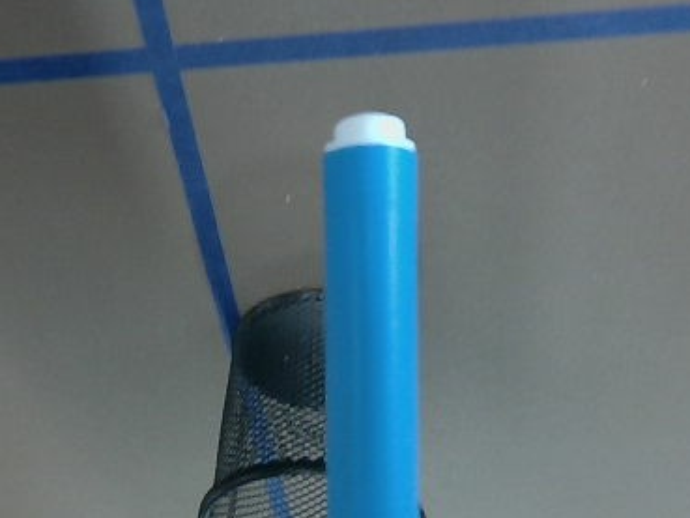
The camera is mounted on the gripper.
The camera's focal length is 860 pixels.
**Of the two, the spot at (90, 79) and the spot at (98, 376), which is closest to the camera?**
spot at (90, 79)

**Looking at this photo, what's the depth of the spot at (156, 431)? (Unit: metres)**
0.509

**Depth-wise, which is further back, the spot at (154, 165) or the spot at (120, 416)?**
spot at (120, 416)

**Looking at this photo, what's the depth of the spot at (541, 232)? (Unit: metres)**
0.381

